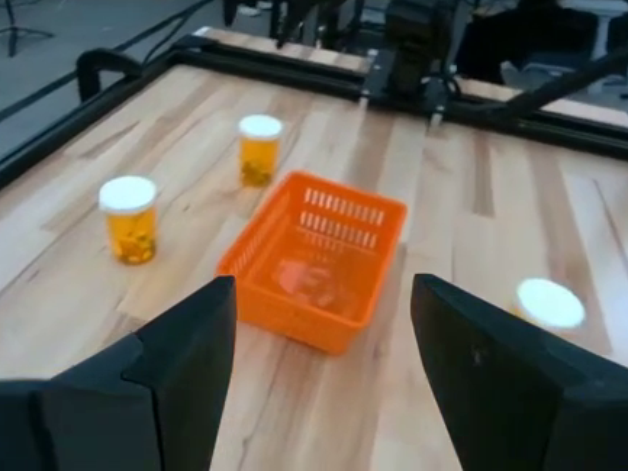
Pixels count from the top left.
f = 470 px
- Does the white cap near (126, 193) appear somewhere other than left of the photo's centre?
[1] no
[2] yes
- 1
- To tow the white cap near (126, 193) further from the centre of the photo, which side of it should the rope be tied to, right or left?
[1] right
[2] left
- 2
